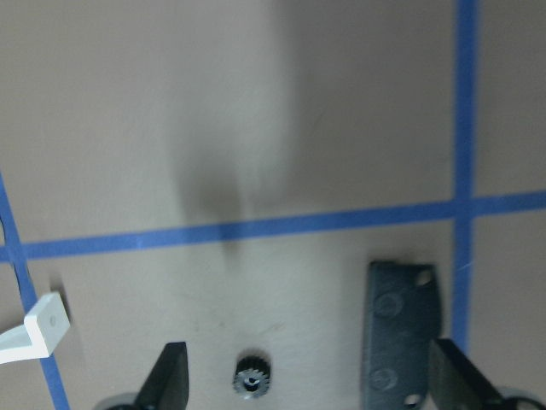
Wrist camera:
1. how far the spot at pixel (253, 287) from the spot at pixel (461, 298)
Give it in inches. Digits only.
4.5
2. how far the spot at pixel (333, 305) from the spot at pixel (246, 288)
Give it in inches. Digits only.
2.0
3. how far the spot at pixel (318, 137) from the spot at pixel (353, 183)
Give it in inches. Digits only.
1.2
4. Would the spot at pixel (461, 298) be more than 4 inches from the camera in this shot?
Yes
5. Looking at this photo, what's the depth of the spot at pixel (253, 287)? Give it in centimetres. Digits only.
21.9
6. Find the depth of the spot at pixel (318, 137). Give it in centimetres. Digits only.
19.6
